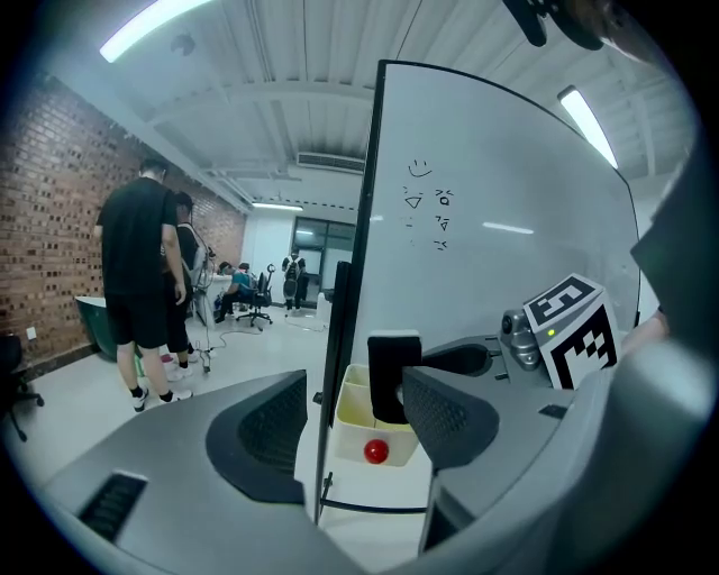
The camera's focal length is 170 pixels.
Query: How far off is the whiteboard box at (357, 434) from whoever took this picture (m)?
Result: 0.16 meters
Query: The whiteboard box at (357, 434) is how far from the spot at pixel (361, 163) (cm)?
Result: 275 centimeters
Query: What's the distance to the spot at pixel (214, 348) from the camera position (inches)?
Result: 67 inches
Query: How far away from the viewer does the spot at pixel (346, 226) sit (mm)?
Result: 3561 millimeters
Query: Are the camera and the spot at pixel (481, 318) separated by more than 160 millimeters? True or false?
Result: true
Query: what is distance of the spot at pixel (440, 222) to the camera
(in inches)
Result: 10 inches
